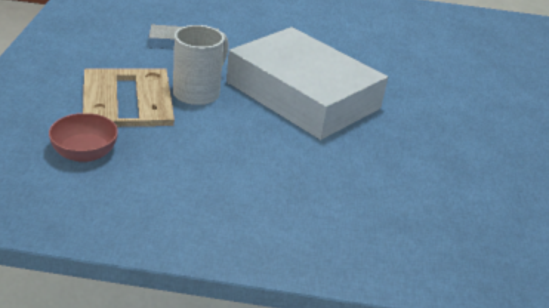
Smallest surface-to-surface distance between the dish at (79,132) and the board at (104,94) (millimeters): 10
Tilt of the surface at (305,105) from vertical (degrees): 1
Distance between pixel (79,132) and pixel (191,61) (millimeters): 198
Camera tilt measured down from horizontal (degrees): 35
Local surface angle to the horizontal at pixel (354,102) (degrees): 89
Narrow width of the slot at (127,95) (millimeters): 31
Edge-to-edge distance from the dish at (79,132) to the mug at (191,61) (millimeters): 145
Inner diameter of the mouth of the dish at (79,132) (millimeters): 89
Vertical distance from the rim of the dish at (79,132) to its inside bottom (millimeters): 27
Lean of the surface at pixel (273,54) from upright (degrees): 90
